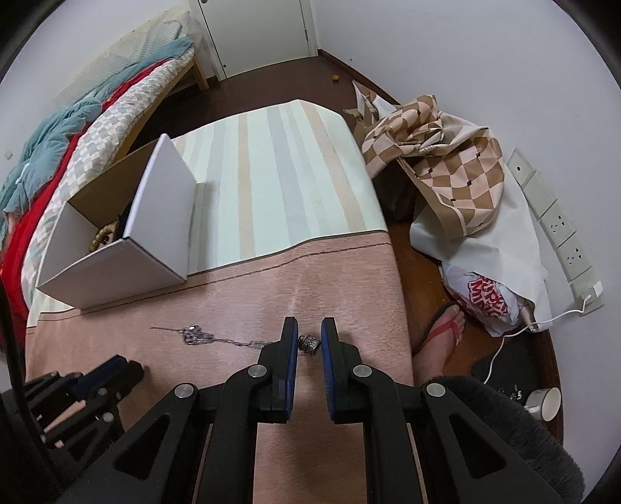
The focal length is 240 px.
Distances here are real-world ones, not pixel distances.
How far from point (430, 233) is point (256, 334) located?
54.4 cm

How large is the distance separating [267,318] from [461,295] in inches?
19.45

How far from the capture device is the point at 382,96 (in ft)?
3.327

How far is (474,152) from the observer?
441mm

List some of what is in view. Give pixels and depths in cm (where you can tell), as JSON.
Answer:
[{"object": "red sandal", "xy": [434, 334], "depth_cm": 47.3}, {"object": "striped mat", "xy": [279, 175], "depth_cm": 21.4}, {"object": "silver chain", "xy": [202, 335]}]

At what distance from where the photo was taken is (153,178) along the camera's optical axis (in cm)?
14.7

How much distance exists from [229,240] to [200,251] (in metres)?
0.029

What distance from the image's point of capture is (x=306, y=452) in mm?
113

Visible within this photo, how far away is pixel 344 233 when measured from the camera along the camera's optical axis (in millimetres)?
177

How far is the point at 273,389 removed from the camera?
0.071m

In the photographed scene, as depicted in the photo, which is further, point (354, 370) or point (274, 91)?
point (274, 91)

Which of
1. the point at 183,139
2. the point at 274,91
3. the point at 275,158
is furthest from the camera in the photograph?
the point at 274,91

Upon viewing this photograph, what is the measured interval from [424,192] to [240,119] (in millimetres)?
374

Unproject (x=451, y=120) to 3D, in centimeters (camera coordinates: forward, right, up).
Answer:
(51.6, 41.8, 42.0)

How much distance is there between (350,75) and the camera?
49.47 inches

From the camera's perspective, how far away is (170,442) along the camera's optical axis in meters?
0.041

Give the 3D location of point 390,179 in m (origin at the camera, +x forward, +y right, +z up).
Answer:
(0.568, 0.210, 0.217)

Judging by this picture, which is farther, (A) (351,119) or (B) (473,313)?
(A) (351,119)
